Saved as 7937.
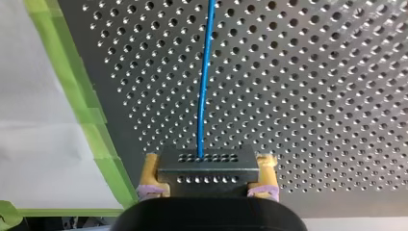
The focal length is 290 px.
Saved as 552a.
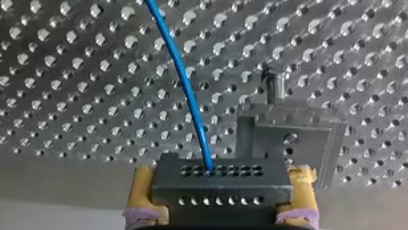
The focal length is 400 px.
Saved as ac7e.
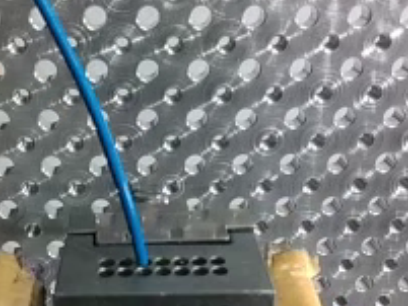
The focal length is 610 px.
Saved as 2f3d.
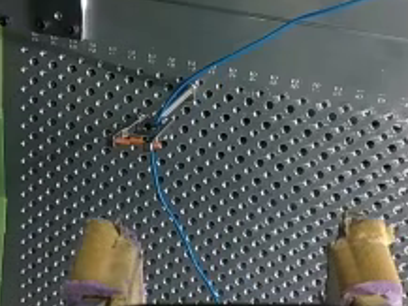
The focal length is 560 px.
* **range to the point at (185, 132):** 0.57 m
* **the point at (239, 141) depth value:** 0.56 m
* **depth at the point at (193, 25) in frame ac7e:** 0.23 m
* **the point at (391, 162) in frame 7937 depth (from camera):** 0.38 m
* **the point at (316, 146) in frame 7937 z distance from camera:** 0.38 m
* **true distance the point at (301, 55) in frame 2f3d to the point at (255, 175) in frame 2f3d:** 0.13 m
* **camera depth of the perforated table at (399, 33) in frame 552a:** 0.24 m
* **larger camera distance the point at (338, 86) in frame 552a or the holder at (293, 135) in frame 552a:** The point at (338, 86) in frame 552a
